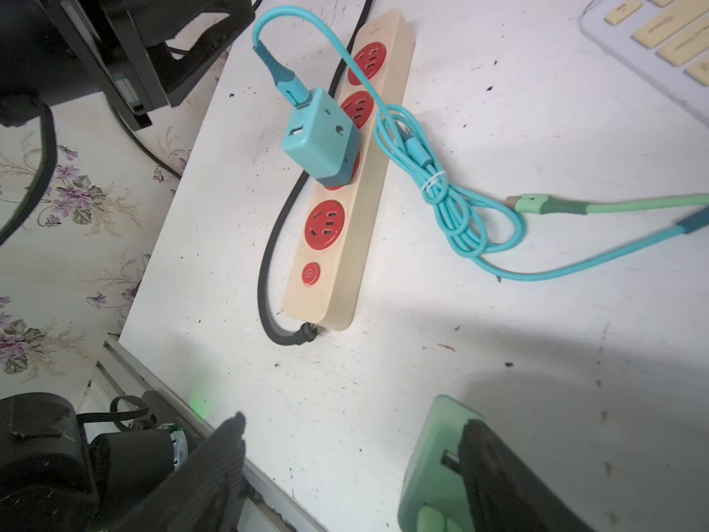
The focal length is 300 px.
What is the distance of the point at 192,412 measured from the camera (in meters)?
0.292

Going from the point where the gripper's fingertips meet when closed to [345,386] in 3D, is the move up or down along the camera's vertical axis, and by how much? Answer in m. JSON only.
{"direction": "down", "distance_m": 0.027}

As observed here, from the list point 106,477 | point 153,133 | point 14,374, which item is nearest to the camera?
point 106,477

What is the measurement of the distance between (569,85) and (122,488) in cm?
39.8

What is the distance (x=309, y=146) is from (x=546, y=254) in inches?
5.74

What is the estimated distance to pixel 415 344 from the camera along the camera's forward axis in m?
0.186

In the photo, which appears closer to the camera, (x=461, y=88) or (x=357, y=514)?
(x=357, y=514)

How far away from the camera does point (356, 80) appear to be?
0.252 m

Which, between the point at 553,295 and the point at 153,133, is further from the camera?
the point at 153,133

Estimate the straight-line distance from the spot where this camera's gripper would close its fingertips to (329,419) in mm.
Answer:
120

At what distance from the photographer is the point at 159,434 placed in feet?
0.857

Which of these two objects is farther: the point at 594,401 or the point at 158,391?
the point at 158,391

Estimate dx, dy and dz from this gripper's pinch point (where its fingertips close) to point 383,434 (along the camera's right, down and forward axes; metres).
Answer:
(0.020, 0.044, 0.085)

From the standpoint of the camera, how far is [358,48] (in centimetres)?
26.8

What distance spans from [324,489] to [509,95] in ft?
0.882

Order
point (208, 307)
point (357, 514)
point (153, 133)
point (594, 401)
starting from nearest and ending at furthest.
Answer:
point (594, 401) < point (357, 514) < point (208, 307) < point (153, 133)

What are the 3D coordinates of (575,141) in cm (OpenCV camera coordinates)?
(12.3, -6.5, 17.0)

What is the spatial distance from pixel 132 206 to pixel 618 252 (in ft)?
2.024

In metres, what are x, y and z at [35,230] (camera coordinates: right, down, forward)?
(-0.450, -0.047, 0.406)

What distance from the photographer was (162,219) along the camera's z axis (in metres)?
0.533

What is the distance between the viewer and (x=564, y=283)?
0.153 m

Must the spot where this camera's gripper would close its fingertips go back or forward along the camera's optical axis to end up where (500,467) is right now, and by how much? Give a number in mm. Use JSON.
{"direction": "back", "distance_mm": 19}

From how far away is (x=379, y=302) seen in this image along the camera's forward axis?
0.209 metres

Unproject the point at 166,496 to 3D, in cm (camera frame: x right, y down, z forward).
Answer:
(-4.1, 4.6, 6.3)

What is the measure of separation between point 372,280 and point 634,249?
140mm

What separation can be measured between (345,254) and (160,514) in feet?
0.523

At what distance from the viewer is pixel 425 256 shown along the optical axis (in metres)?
0.199
